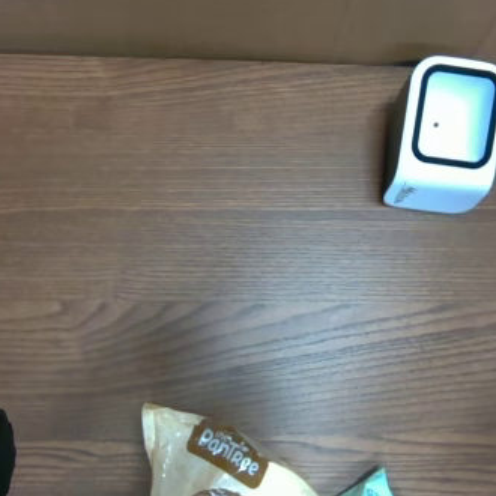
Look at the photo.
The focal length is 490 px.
**Figure out whether the pale crinkly packet seen at (226, 490) lies left or right of the hand.**
left

**What's the along-axis gap between the gripper tips and the pale crinkly packet seen at (226, 490), in m?**
0.193 m

